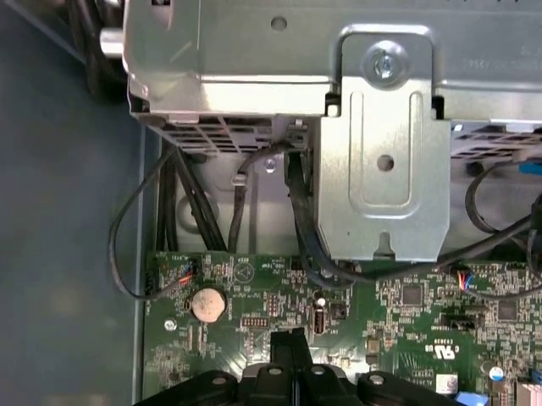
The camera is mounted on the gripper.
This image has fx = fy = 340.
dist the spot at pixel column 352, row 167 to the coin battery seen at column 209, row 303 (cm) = 12
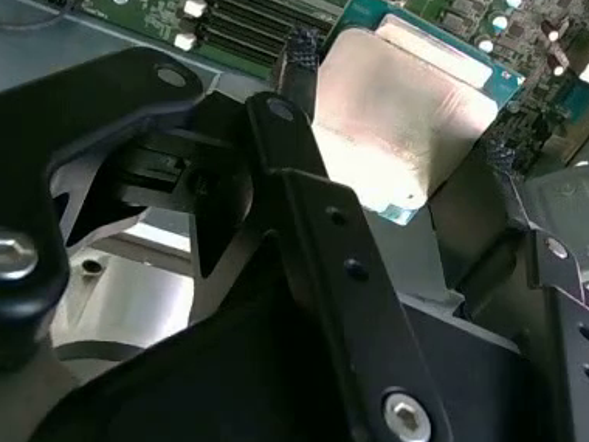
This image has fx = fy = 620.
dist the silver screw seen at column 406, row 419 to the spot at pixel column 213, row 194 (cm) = 6
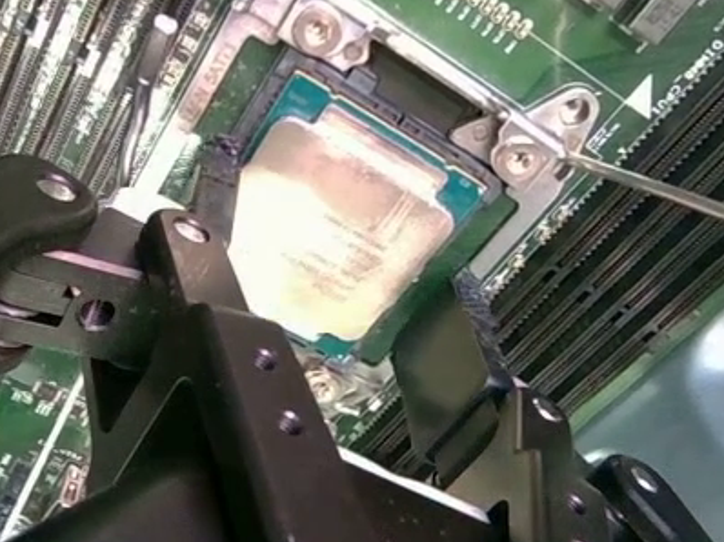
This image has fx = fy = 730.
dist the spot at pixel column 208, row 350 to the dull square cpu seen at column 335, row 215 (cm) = 7
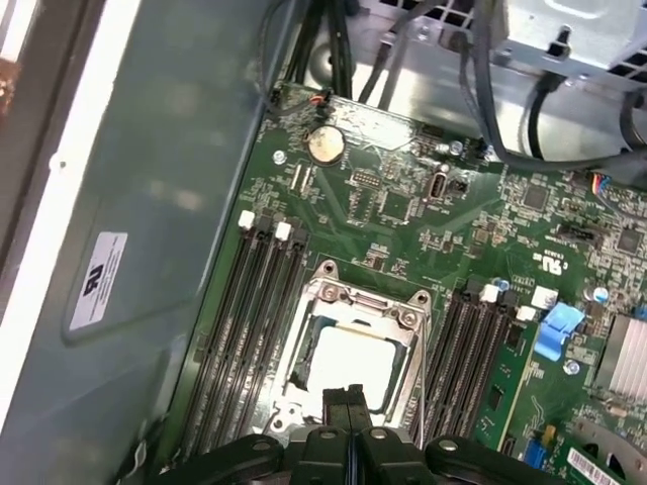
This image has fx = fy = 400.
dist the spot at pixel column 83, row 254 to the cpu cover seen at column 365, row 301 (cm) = 15
